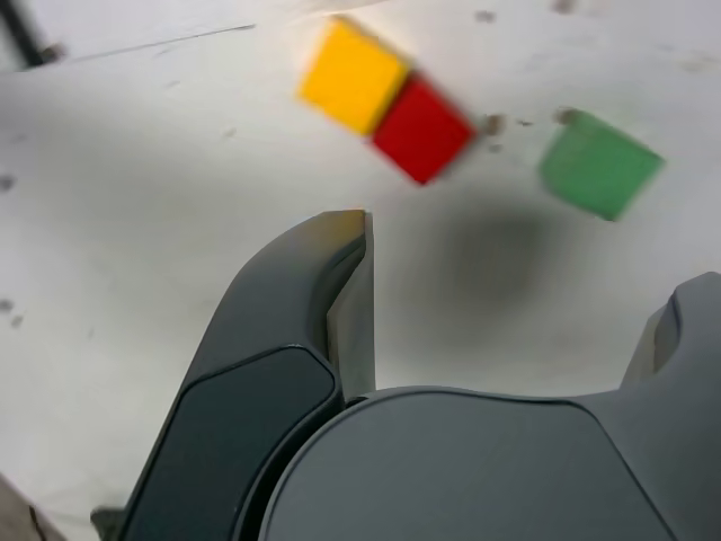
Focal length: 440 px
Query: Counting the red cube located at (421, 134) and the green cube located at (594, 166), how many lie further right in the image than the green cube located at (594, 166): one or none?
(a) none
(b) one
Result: (a) none
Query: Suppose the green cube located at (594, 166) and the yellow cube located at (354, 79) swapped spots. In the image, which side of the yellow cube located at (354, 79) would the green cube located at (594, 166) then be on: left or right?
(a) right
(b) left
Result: (b) left
